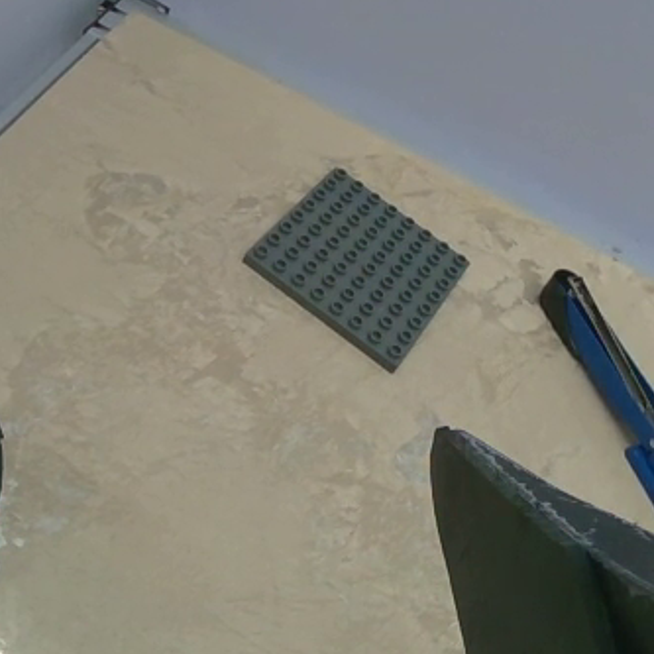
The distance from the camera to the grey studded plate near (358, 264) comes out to 21.5 inches.
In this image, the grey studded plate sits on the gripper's right.
